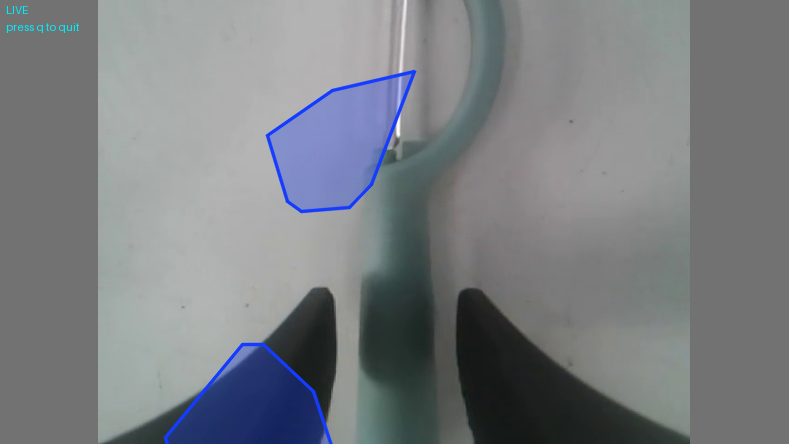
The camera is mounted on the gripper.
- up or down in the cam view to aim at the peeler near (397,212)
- up
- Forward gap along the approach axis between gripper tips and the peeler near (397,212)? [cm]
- approximately 0.9 cm
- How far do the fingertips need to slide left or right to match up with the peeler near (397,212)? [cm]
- right: 0.2 cm
